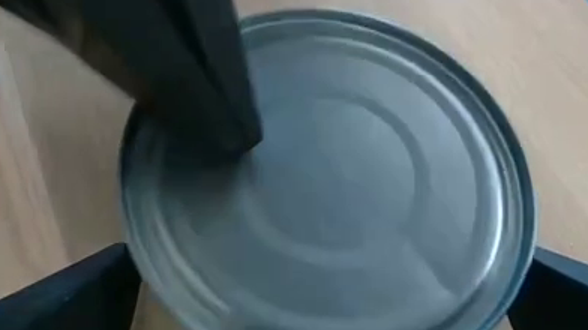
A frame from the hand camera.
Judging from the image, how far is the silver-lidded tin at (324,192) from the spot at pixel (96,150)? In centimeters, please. Around 22.7 cm.
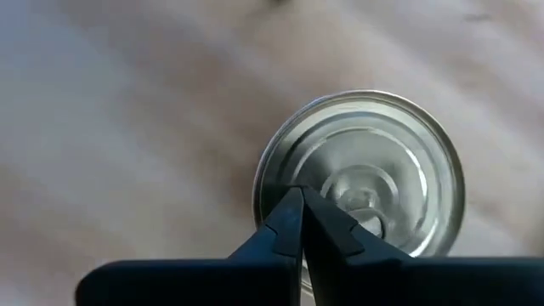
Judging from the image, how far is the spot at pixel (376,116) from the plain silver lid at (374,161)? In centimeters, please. Around 2.1 cm.
